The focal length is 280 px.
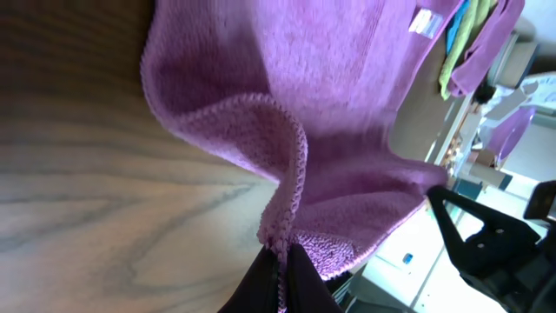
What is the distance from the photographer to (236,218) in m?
0.19

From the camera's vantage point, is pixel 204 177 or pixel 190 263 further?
pixel 190 263

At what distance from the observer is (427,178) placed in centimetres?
27.3

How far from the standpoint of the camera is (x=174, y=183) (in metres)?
0.14

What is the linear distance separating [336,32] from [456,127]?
1053 millimetres

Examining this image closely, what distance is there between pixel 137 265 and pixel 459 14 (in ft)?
1.59

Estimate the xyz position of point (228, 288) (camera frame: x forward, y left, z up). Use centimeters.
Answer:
(22.2, 4.2, -10.4)

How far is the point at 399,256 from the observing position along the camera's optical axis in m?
3.24

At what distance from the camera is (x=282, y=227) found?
0.09 m

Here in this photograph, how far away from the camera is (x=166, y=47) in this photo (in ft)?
0.35

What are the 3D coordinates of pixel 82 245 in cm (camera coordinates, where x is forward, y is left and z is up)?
(11.4, 8.1, -3.6)

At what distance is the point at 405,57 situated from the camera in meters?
0.29

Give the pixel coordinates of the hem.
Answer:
(291, 174)

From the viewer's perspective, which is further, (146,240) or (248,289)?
(146,240)

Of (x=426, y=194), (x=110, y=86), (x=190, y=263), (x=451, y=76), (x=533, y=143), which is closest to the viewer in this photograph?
(x=110, y=86)

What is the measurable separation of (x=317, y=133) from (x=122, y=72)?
15.0cm

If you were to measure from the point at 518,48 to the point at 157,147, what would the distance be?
1350 millimetres

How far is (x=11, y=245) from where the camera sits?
3.72 inches
